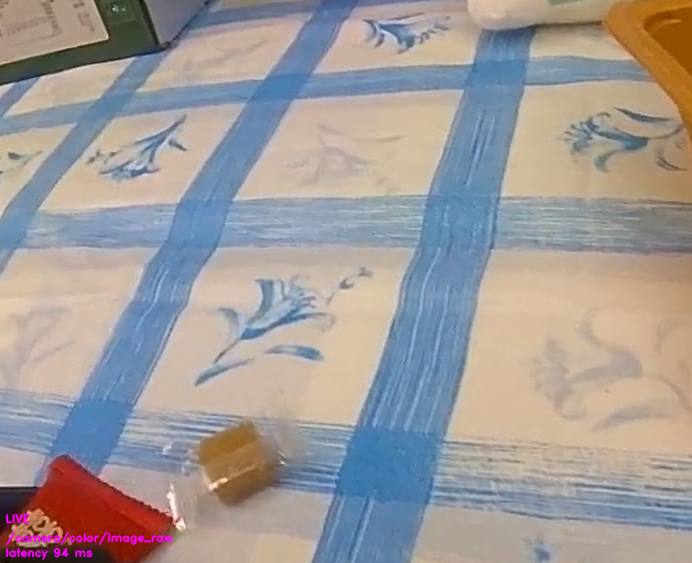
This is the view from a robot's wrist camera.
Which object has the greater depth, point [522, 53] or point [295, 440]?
point [522, 53]
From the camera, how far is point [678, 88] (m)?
0.222 metres
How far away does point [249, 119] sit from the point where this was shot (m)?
0.402 metres
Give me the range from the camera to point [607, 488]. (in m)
0.208 metres
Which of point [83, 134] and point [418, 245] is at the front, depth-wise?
point [418, 245]
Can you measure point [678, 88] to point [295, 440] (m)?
0.165 metres
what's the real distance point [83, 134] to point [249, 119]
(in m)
0.114 metres
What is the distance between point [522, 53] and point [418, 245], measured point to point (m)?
0.149 metres
